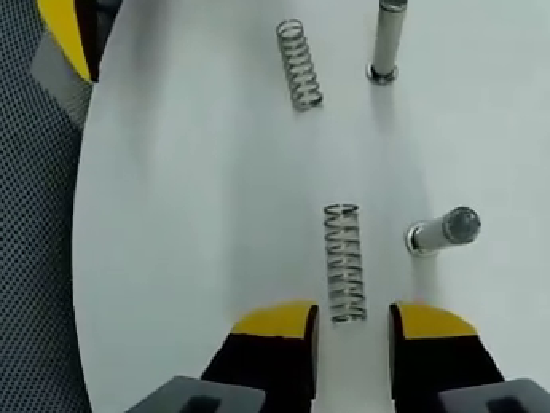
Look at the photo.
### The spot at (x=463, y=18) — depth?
approximately 0.158 m

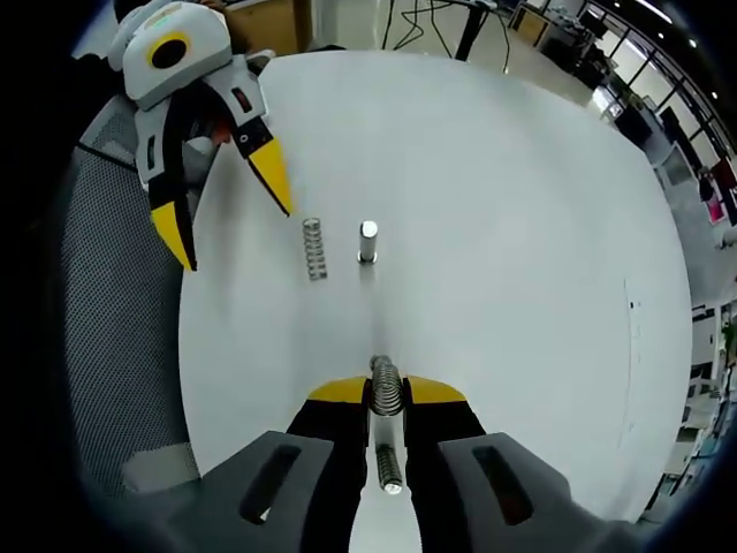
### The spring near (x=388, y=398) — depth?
approximately 0.109 m

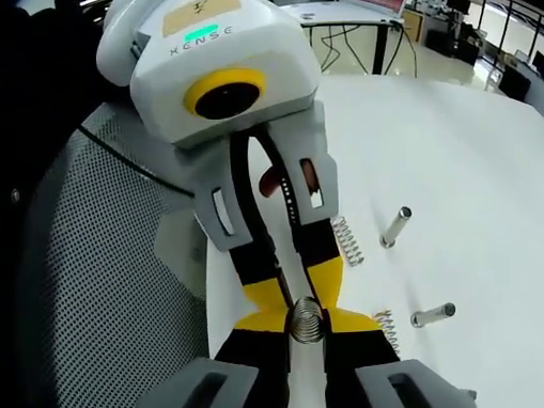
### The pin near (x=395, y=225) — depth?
approximately 0.179 m

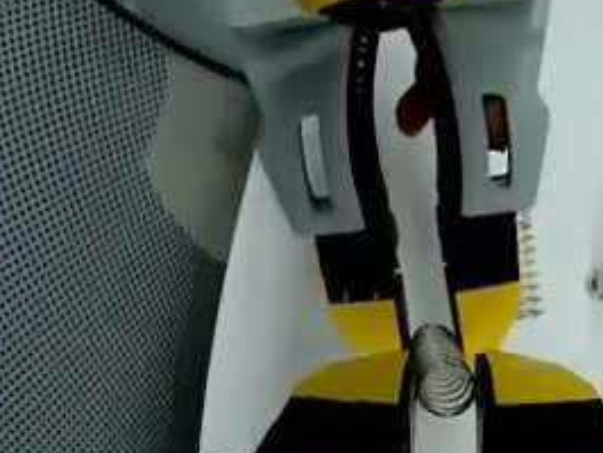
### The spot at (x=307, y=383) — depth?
approximately 0.099 m

